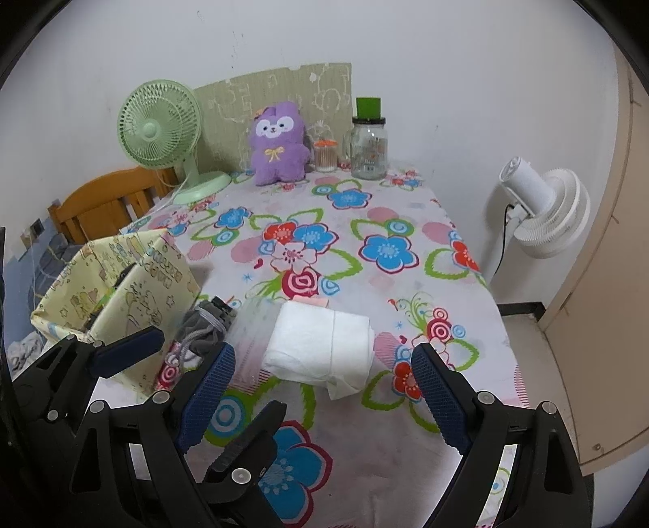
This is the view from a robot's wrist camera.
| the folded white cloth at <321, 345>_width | 8.7 cm |
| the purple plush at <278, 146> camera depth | 49.7 cm |
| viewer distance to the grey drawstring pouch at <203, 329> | 21.2 cm |
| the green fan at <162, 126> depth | 36.3 cm |
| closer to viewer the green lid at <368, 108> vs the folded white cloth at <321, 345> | the folded white cloth |
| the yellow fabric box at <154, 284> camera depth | 20.9 cm |
